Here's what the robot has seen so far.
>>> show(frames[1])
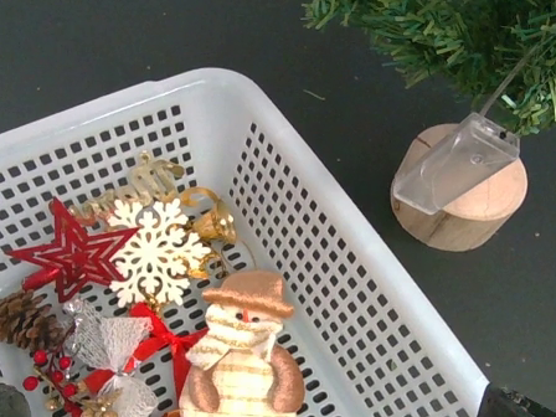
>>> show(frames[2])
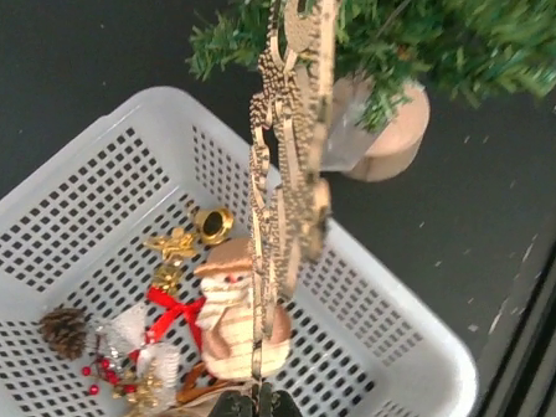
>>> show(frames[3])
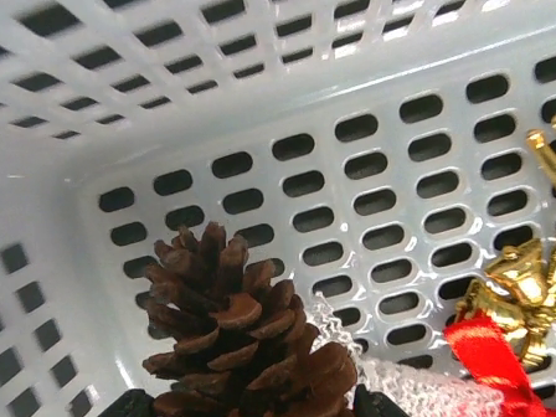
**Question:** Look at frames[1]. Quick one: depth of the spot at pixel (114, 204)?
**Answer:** 355 mm

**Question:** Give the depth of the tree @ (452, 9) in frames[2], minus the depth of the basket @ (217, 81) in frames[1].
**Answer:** -69 mm

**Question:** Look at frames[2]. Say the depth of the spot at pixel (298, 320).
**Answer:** 423 mm

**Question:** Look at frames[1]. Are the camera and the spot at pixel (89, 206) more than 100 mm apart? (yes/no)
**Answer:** Yes

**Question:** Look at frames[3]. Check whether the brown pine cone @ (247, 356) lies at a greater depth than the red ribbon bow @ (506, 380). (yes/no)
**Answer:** No

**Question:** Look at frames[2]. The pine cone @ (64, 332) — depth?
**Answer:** 404 mm

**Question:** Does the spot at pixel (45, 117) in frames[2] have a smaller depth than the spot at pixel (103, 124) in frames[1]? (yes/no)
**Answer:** No

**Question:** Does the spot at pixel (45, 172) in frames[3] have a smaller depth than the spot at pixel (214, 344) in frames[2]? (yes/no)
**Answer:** Yes

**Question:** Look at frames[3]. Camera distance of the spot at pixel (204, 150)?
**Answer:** 121 mm

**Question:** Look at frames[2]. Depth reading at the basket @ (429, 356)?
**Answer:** 329 mm

